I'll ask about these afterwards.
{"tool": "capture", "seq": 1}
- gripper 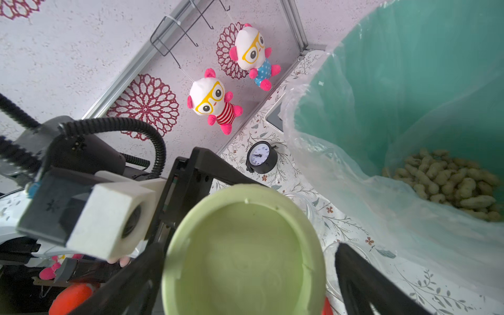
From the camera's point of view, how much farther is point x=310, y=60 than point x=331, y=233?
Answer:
Around 11.6in.
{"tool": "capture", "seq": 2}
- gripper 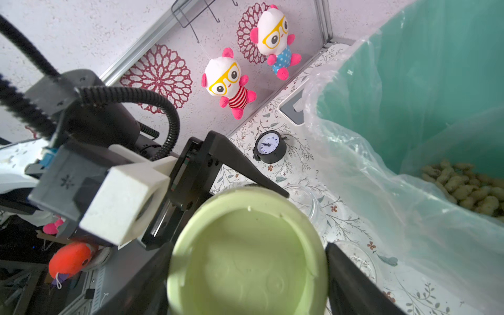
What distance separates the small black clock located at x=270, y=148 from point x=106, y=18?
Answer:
Around 20.7in.
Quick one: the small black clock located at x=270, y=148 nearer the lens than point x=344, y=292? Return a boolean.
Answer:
False
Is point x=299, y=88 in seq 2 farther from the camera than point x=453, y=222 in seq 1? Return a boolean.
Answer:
True
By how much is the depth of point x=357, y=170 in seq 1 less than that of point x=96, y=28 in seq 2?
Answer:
12.0in.
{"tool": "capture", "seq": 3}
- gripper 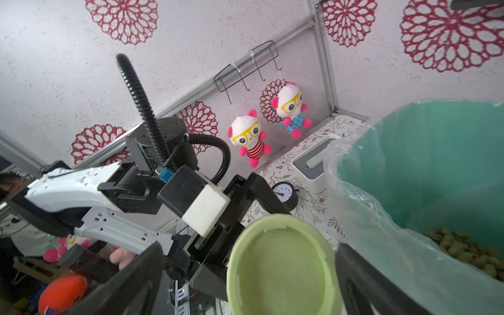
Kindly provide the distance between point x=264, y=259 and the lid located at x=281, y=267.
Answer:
Around 0.5in.
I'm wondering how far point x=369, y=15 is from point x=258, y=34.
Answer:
Around 13.1in.
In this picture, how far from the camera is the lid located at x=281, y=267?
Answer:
Around 4.7in.
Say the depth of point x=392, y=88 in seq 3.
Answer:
Around 22.1in.
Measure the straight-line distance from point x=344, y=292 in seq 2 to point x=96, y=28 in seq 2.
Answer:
Around 26.4in.
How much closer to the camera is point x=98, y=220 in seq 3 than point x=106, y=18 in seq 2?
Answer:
2.6in.
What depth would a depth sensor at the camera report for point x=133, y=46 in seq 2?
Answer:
Around 18.8in.
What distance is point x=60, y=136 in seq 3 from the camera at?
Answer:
Around 21.1in.
